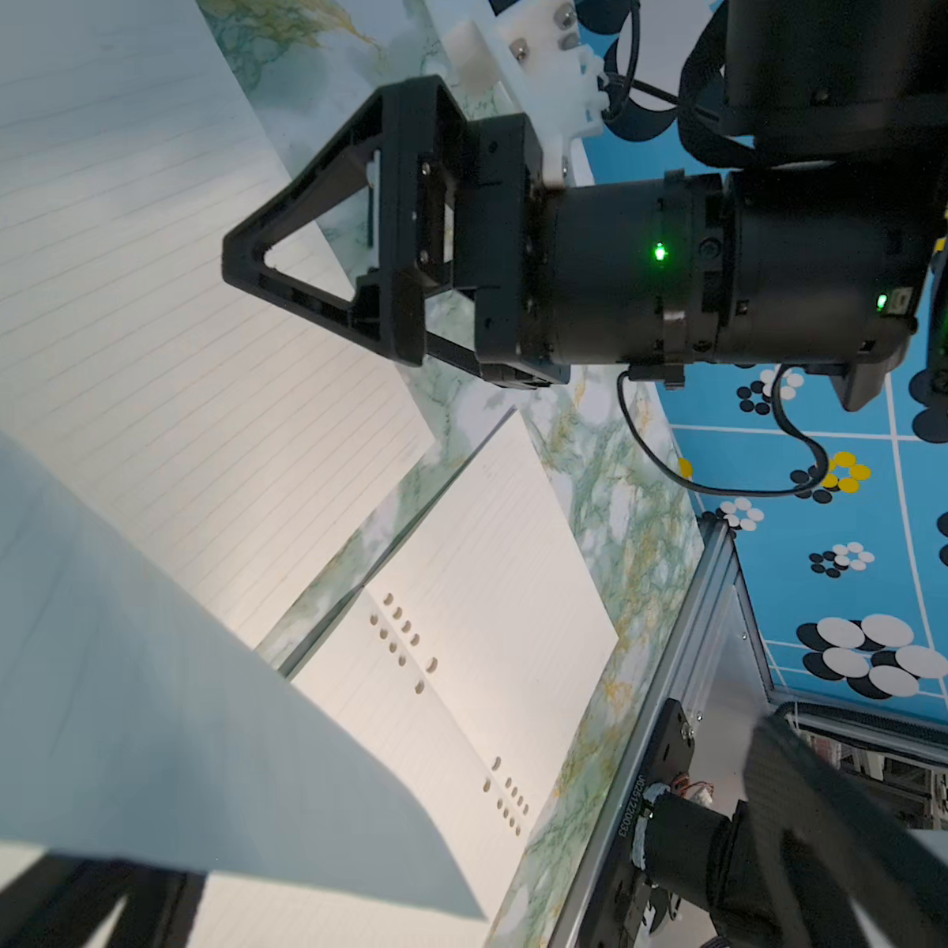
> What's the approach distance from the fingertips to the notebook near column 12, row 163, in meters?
approx. 0.124 meters
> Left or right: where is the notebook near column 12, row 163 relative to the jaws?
left
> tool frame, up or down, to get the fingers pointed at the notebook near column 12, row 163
up
